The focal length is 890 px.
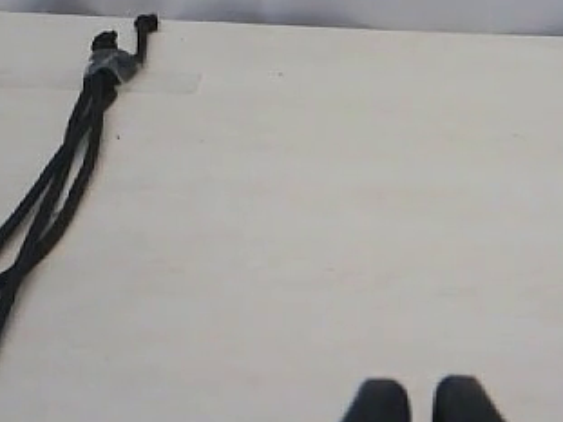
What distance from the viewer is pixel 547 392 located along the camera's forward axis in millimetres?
371

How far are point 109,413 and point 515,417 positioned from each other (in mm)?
168

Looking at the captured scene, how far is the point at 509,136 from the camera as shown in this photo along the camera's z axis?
56.1cm

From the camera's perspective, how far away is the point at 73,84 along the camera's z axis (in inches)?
25.78

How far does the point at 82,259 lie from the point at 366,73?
270 millimetres

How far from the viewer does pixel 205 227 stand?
0.49 metres

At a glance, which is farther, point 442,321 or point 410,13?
point 410,13

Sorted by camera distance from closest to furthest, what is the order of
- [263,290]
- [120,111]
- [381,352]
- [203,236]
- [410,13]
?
[381,352] < [263,290] < [203,236] < [120,111] < [410,13]

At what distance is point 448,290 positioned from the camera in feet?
1.42

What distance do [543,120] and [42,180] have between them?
31.4 cm

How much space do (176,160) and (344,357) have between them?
8.11 inches

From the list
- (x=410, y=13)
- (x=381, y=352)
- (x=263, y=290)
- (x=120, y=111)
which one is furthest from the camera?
(x=410, y=13)

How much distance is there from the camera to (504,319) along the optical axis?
16.22 inches

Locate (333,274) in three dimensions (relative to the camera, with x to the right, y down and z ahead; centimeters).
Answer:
(2.6, 3.2, 45.0)

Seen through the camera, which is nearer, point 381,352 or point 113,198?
point 381,352

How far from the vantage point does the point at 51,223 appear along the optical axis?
500mm

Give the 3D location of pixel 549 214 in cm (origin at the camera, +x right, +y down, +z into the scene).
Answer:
(14.9, 0.2, 48.5)

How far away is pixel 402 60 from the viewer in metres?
0.67

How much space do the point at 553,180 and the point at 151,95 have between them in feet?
0.93

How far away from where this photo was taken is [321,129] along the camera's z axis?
58.1 centimetres

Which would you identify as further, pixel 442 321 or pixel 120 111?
pixel 120 111

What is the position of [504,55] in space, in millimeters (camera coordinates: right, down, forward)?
(169, -119, 668)

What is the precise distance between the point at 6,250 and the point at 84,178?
0.07 m
